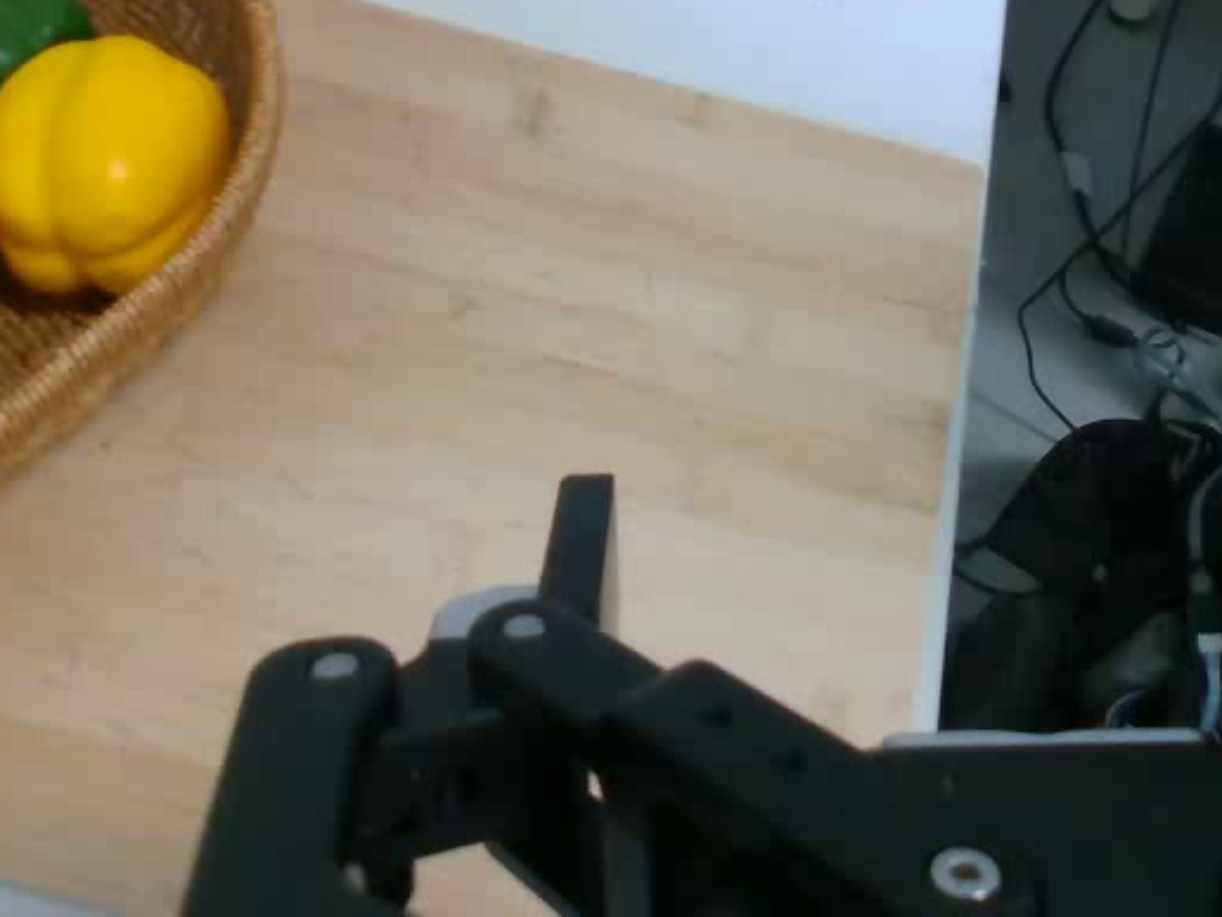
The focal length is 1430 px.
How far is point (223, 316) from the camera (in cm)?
52.5
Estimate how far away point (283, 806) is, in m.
0.109
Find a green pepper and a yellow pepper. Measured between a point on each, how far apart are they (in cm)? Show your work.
Green pepper: at (1, 3), depth ≈ 49.8 cm
Yellow pepper: at (107, 136), depth ≈ 46.4 cm
Difference in the image plane ≈ 7.1 cm
Depth difference = 49.8 - 46.4 = 3.4 cm
Total distance = sqrt(difference in the image plane^2 + depth difference^2) = sqrt(7.1^2 + 3.4^2) = 7.9 cm
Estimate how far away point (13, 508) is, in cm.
48.0
